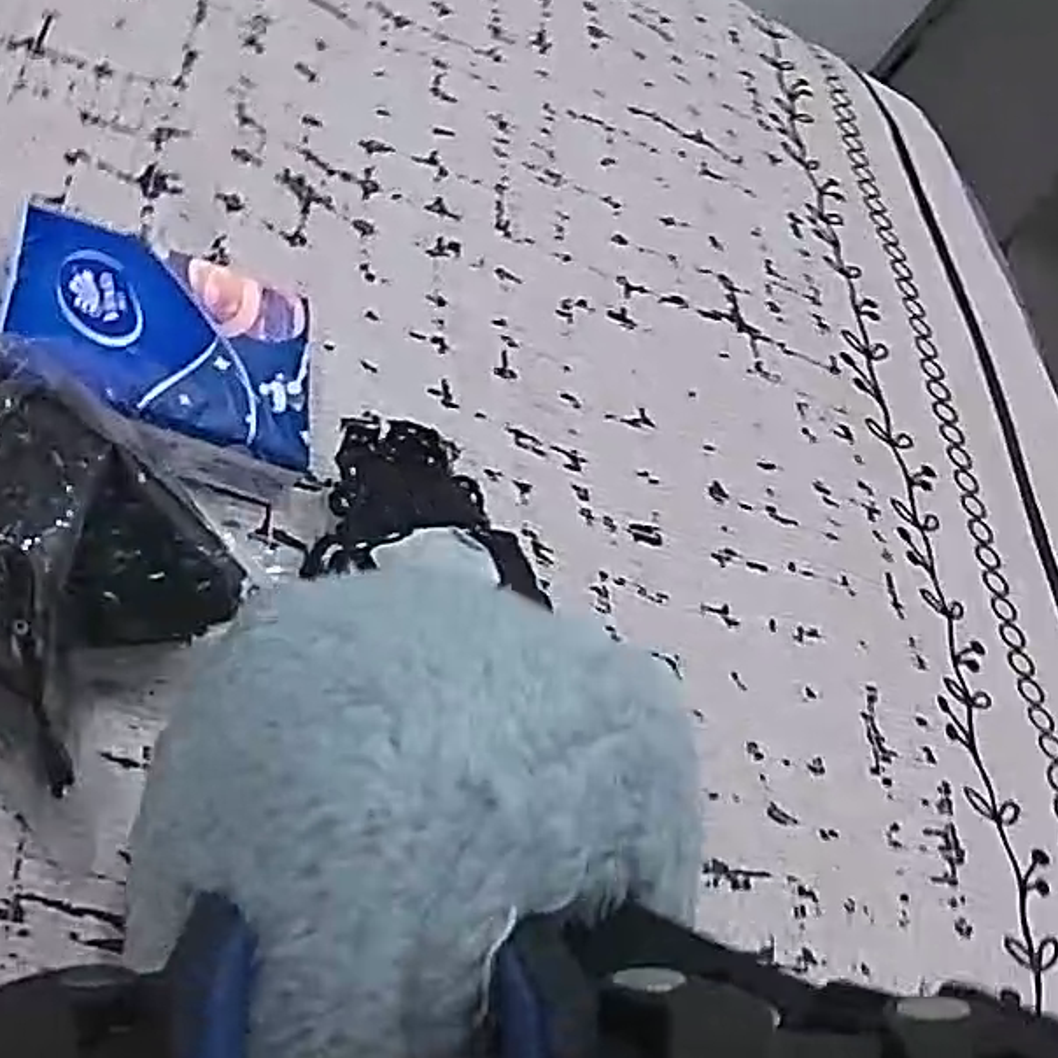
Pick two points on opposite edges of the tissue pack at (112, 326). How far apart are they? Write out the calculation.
Actual size ≈ 6.9 cm
Edge pixels: (5, 285), (309, 402)
Apparent size = √((309 - 5)² + (402 - 285)²) = 326 px
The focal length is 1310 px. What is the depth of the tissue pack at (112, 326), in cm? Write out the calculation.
Distance = focal length · actual size / apparent size = 1310 · 6.9 / 326 = 27.7 cm
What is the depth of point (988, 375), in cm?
45.3
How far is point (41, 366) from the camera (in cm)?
23.9
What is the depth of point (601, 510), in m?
0.332
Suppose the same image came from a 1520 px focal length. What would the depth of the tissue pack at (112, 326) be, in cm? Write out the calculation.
Distance = focal length · actual size / apparent size = 1520 · 6.9 / 326 = 32.2 cm
